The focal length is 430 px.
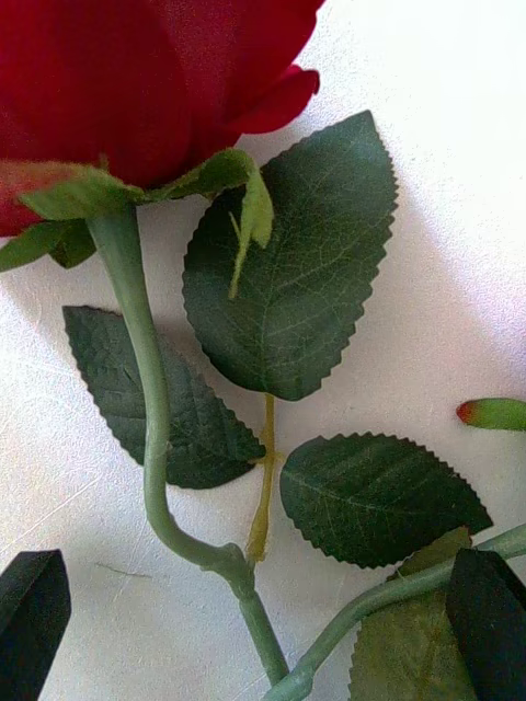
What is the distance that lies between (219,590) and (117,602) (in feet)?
0.088

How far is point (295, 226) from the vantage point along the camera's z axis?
9.7 cm

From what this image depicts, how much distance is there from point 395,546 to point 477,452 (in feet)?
0.107

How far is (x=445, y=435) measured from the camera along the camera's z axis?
0.112 metres

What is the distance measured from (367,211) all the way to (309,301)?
25 mm

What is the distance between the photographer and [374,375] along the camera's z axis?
10.9 cm

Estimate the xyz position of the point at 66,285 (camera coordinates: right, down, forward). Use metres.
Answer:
(-0.047, -0.016, 0.104)

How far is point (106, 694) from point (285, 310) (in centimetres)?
11.3

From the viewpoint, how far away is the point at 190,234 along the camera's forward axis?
10.4 cm

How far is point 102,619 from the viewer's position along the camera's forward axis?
4.39 inches

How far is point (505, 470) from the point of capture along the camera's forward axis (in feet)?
0.372

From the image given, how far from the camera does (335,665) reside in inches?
4.56

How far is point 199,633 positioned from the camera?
0.371 feet

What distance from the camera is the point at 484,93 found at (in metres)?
0.104

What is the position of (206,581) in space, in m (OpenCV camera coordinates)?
(-0.014, 0.061, 0.112)

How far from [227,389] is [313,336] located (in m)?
0.026

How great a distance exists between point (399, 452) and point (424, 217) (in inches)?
2.36

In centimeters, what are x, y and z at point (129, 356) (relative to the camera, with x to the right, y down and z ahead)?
(-3.2, 0.1, 10.4)
